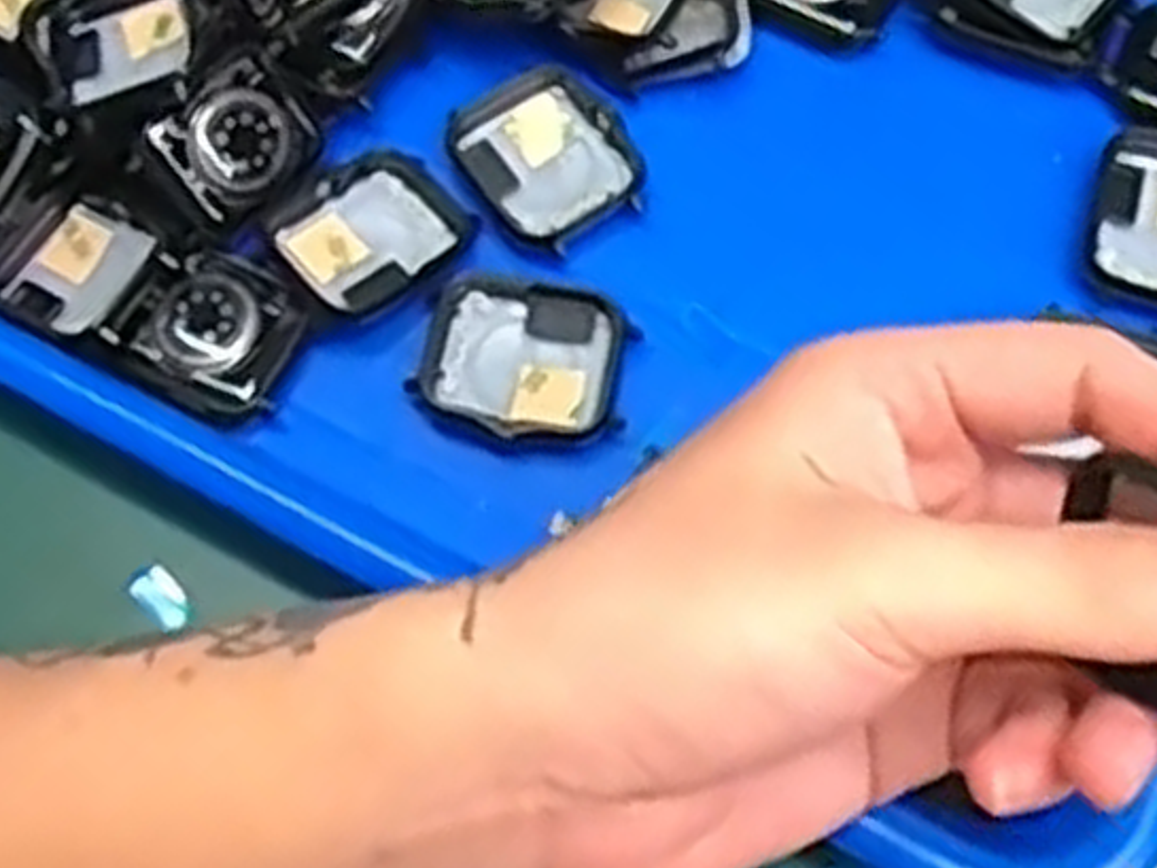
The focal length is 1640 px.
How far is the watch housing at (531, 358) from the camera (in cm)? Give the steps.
Opposite edges: (419, 360), (623, 358)
True size ≈ 4.6 cm
Size in the image = sqrt((623 - 419)^2 + (360 - 358)^2) = 204 px
Distance from the camera = focal length * true size / size in the image = 1640 * 4.6 / 204 = 37.0 cm
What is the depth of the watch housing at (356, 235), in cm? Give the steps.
Opposite edges: (296, 280), (434, 179)
True size ≈ 4.1 cm
Size in the image = sqrt((434 - 296)^2 + (280 - 179)^2) = 171 px
Distance from the camera = focal length * true size / size in the image = 1640 * 4.1 / 171 = 39.3 cm
